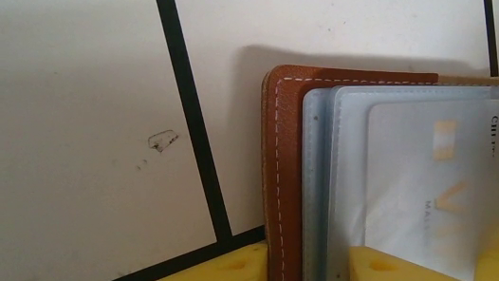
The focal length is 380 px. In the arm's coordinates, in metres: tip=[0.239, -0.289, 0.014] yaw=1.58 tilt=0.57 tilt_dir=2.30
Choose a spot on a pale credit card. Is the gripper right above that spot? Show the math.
Pale credit card: pixel (432, 183)
Going straight down, the gripper lands at: (307, 264)
Error right in the image ≈ 0.036 m
Error up in the image ≈ 0.018 m
Image right, in the arm's axes = (cos(yaw), sin(yaw)) = (cos(1.58), sin(1.58)) = (-0.009, 1.000)
Image up, in the arm's axes = (-sin(yaw), cos(yaw)) = (-1.000, -0.009)
Move = error right × image right + error up × image up = 0.036 × (-0.009, 1.000) + 0.018 × (-1.000, -0.009) = (-0.018, 0.036) m
New position = tip + move = (0.239, -0.289) + (-0.018, 0.036) = (0.221, -0.253) m
Length of the move = √((-0.018)² + 0.036²) = 0.040 m
Lined up (within 0.02 m)? 0.040 ≥ 0.02, so no
